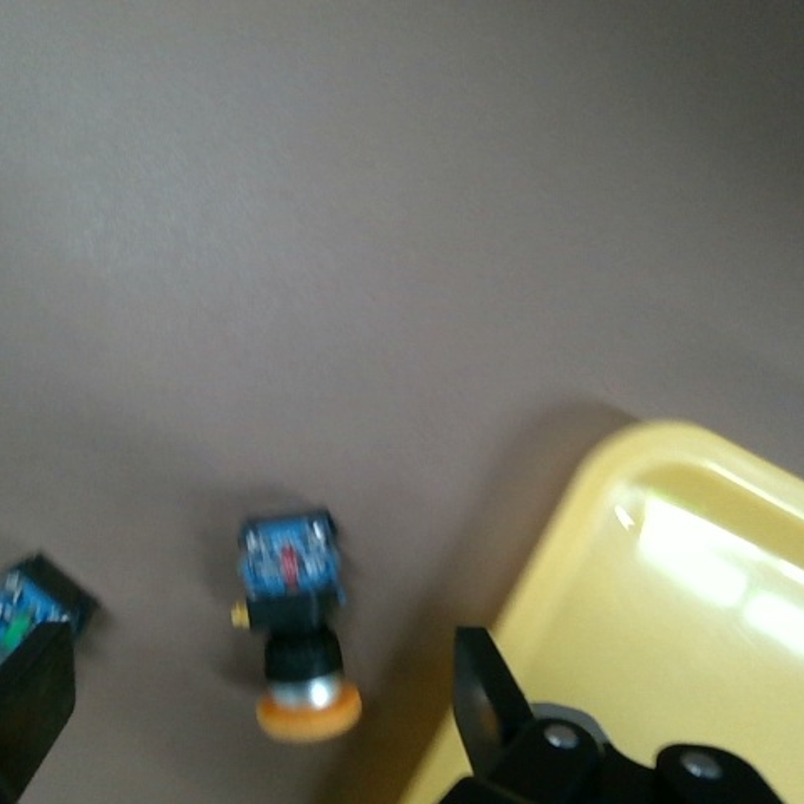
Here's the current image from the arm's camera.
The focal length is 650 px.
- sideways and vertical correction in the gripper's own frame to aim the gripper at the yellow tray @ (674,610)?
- Move the gripper 6.1 inches to the right and 1.3 inches down.
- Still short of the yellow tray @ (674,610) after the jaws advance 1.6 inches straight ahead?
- yes
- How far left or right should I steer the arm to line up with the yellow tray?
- For the yellow tray: 6.1 inches to the right.
